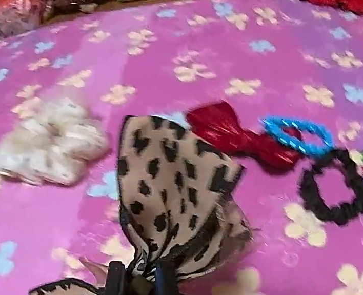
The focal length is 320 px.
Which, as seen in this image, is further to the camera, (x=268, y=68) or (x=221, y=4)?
(x=221, y=4)

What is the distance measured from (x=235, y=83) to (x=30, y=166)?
24.2 cm

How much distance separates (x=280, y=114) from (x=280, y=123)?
0.031 metres

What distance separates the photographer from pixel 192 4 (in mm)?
599

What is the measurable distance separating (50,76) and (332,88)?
39.9 cm

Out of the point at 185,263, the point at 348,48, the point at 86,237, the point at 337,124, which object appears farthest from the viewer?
the point at 348,48

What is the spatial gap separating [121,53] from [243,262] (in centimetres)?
36.4

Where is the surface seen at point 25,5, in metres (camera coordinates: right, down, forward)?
(-0.428, -0.428, 0.769)

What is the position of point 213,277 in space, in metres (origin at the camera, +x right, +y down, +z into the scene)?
(0.023, 0.086, 0.198)

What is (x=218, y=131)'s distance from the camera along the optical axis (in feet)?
0.900

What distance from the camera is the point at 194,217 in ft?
0.388

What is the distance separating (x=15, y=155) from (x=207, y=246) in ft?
0.753

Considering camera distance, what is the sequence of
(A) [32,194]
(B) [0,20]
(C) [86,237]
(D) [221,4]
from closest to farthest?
(C) [86,237], (A) [32,194], (D) [221,4], (B) [0,20]

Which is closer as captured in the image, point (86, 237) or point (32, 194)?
point (86, 237)

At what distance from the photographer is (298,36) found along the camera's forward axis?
45.1cm

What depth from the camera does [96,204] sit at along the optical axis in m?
0.255

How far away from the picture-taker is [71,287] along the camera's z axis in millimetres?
137

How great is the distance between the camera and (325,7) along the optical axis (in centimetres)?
55.0

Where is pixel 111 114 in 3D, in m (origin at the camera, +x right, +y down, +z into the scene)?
(-0.078, -0.038, 0.349)

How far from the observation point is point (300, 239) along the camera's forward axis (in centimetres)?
21.1

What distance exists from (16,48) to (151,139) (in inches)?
24.35

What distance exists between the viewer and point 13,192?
0.277 meters

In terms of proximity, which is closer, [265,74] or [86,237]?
[86,237]
